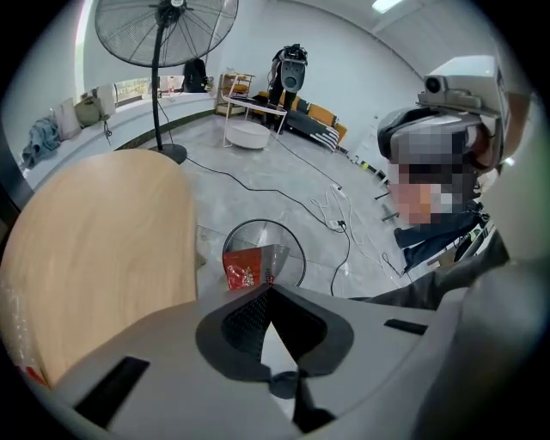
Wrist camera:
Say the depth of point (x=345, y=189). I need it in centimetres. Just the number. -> 141
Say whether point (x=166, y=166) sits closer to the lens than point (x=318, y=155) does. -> Yes
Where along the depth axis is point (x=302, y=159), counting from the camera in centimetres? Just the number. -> 149
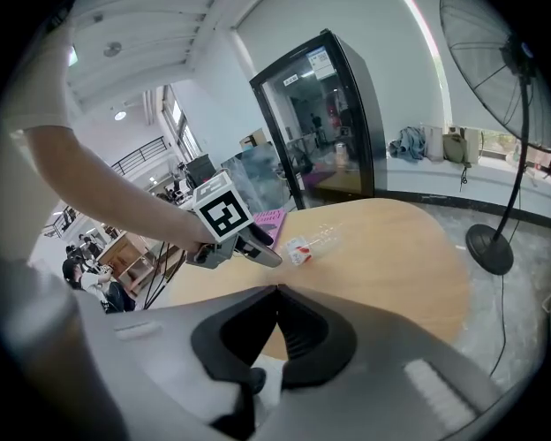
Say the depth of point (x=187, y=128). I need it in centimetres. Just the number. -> 328
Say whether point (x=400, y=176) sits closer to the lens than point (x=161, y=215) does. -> No
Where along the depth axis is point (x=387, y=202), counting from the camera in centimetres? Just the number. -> 39
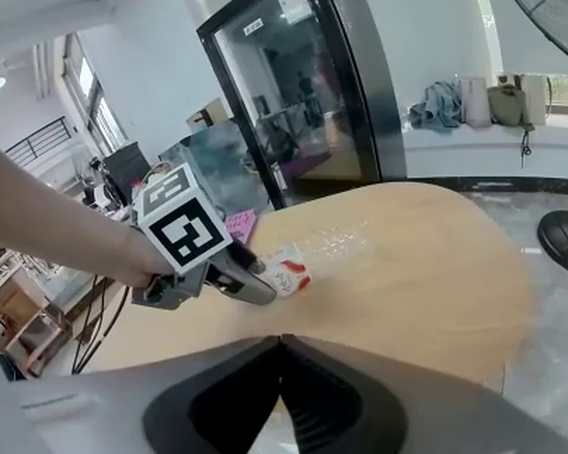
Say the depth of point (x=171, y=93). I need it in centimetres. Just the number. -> 172
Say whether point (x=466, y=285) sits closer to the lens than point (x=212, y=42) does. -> Yes
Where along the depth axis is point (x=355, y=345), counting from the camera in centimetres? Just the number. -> 24
